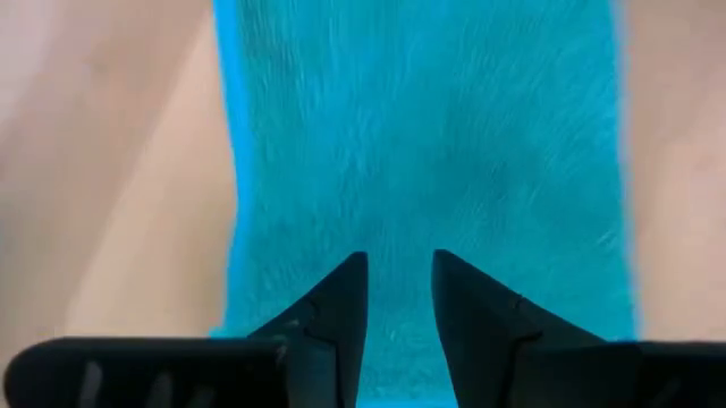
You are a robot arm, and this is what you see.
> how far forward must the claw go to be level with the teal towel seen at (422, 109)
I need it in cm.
5.1
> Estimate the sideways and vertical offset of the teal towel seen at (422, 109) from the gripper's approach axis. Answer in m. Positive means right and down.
(0.012, -0.043)
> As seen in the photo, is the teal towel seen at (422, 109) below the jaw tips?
no
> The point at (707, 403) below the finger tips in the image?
yes
